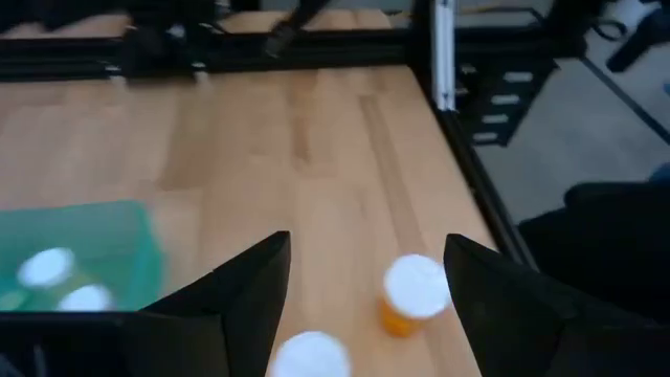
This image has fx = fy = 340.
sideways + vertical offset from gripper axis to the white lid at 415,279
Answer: 4.5 centimeters to the right, 8.6 centimeters down
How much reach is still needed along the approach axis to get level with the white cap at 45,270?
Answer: 10.5 centimeters
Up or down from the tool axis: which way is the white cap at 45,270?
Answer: down
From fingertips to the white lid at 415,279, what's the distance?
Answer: 14.7 centimeters
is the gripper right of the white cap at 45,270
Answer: yes
